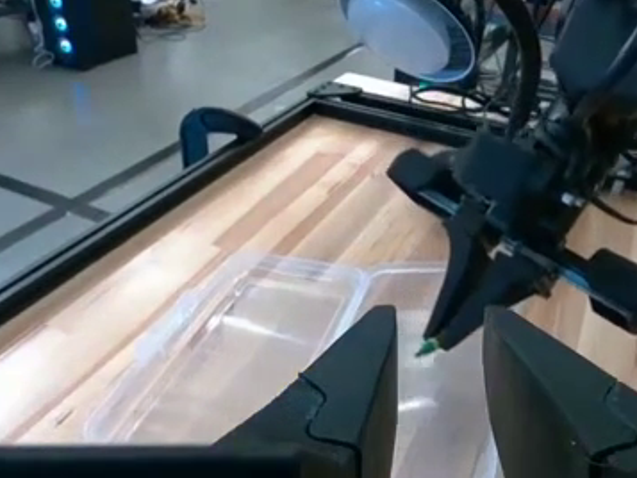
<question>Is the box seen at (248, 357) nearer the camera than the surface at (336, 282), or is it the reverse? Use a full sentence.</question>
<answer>Depth-wise, of the box seen at (248, 357) and the surface at (336, 282), the nearer is the box seen at (248, 357).</answer>
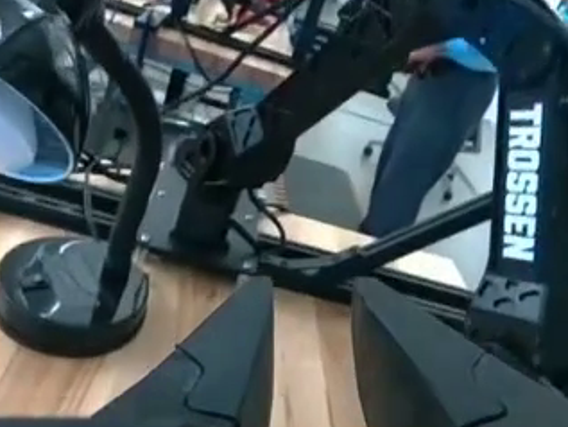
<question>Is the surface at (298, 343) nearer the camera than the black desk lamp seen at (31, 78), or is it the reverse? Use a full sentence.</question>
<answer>Depth-wise, of the surface at (298, 343) and the black desk lamp seen at (31, 78), the nearer is the black desk lamp seen at (31, 78).</answer>
